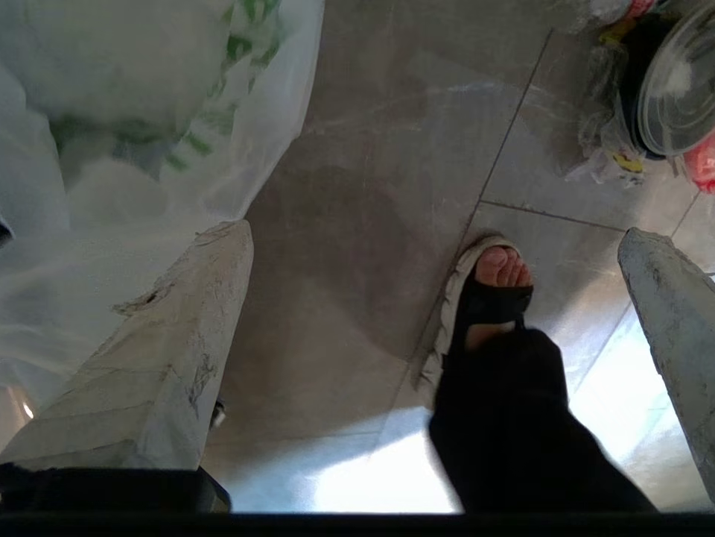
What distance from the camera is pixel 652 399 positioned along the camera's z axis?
108.3cm

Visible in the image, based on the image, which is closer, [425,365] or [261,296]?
[261,296]

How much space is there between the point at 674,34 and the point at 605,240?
0.337 m

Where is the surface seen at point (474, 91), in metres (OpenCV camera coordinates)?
(0.131, -0.198, 0.527)

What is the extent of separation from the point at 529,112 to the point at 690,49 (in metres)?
0.178

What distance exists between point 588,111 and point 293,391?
540 millimetres

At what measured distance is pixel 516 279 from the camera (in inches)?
25.08

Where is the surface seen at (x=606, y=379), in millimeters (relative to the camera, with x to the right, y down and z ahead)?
(524, 232, 963)

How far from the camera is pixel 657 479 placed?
1361 mm

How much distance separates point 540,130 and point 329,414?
0.505 m

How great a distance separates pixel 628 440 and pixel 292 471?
873 millimetres

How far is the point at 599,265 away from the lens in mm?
765

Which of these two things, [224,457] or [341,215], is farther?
[224,457]

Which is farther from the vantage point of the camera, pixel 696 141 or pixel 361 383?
pixel 361 383

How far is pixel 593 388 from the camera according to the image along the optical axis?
0.964 meters

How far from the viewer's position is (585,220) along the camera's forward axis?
0.697 meters

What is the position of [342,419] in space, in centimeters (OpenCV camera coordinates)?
(-2.1, 23.5, 75.8)

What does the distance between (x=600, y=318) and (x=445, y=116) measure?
52.8 cm

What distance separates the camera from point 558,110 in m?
0.571

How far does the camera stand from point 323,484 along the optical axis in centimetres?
82.9

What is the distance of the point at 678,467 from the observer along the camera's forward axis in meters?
1.358
